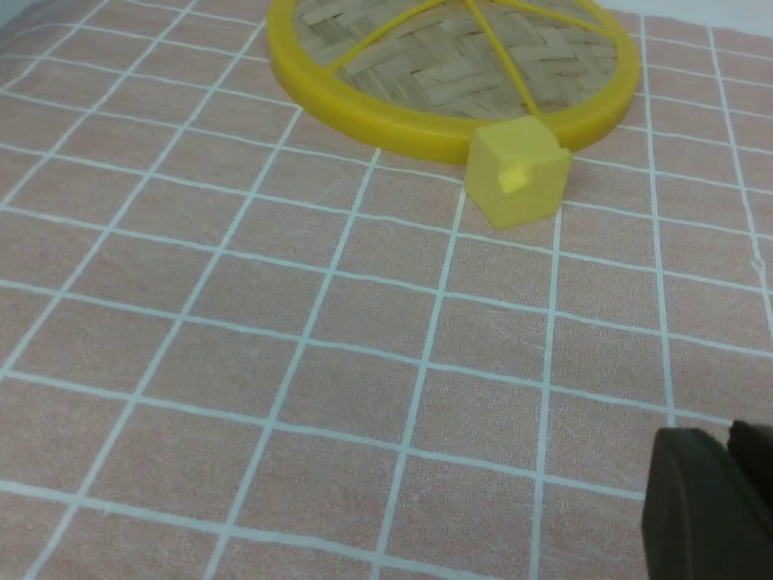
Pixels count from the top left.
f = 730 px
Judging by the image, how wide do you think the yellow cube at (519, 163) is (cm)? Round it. 6
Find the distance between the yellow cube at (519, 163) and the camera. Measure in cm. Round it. 35
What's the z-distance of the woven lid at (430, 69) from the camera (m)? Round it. 0.43
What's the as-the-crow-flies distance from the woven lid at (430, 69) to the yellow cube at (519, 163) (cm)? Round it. 12
